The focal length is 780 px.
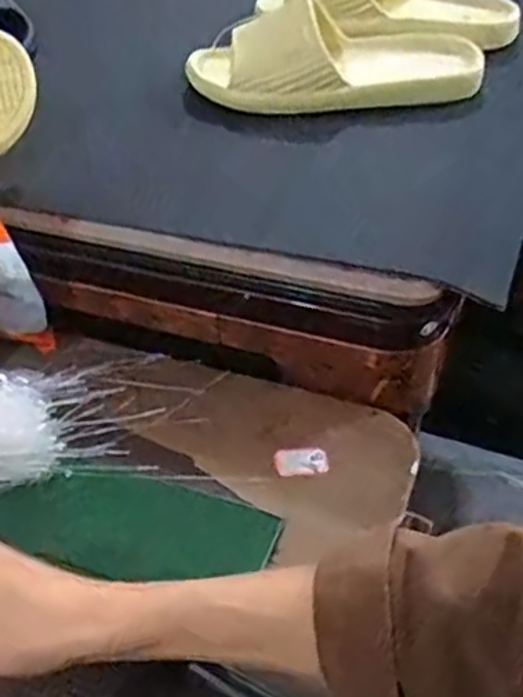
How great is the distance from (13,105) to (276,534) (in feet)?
1.304

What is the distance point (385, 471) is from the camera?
1.797ft

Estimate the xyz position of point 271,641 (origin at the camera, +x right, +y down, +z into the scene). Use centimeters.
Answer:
(0.5, 13.6, 34.9)

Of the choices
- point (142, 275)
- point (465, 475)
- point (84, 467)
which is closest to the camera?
point (84, 467)

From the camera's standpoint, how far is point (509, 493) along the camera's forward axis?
4.594ft

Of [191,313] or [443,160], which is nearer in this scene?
[191,313]

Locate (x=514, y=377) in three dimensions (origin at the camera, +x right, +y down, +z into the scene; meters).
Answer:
(0.305, 0.039, 0.966)

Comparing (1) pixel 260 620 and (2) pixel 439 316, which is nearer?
(1) pixel 260 620

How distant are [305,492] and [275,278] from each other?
0.152 m

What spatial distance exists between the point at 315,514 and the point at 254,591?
0.529 ft

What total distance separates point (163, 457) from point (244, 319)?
0.399 ft

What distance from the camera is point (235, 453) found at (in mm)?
549

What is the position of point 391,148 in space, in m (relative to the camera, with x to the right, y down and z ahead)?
(0.113, -0.173, 0.717)

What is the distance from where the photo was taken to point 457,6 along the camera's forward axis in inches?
31.44

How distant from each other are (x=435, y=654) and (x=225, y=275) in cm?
31.7

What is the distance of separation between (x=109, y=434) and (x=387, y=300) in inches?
8.53

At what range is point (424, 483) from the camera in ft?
4.719

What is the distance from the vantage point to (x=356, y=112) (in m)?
0.704

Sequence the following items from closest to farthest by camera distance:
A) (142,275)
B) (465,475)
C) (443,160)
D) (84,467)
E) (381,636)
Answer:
(381,636) < (84,467) < (142,275) < (443,160) < (465,475)

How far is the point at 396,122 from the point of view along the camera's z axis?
2.289ft

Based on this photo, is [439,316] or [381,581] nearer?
[381,581]

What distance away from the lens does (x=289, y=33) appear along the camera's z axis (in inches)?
27.26

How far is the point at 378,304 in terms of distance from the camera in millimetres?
543
